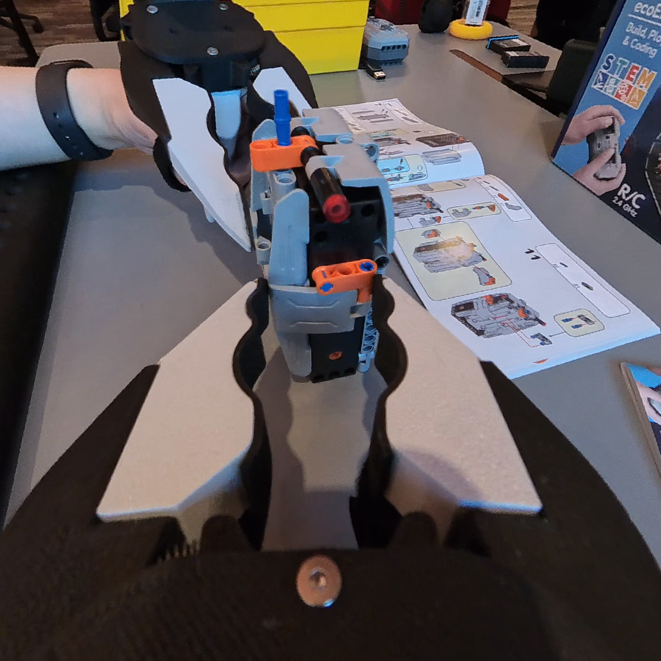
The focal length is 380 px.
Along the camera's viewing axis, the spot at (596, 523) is 0.062m out.
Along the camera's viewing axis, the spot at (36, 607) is 0.052m out.
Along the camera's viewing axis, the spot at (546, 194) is 0.322m out.
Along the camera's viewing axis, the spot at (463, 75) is 0.504m out.
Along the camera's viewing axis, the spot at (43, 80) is 0.250m out.
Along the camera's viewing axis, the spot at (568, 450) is 0.073m out.
